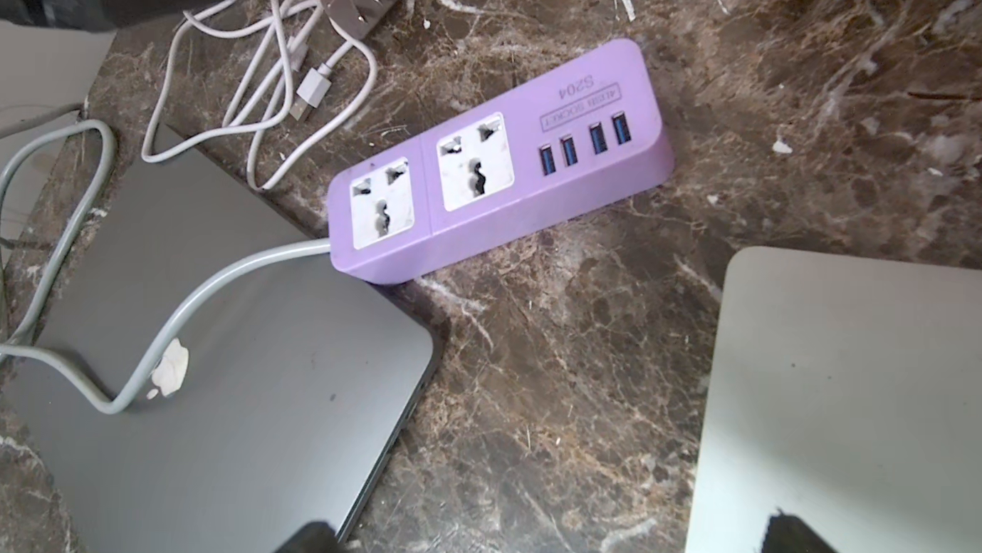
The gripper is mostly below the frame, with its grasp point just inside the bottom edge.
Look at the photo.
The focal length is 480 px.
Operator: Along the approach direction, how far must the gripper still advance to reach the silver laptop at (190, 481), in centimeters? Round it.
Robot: 12 cm
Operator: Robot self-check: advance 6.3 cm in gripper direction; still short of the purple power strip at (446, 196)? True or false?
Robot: true
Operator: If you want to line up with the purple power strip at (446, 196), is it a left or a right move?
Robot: left
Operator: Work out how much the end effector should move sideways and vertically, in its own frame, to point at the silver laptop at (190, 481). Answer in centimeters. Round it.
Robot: left: 19 cm and down: 12 cm
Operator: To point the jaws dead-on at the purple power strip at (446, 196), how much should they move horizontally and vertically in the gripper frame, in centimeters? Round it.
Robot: left: 5 cm and up: 2 cm
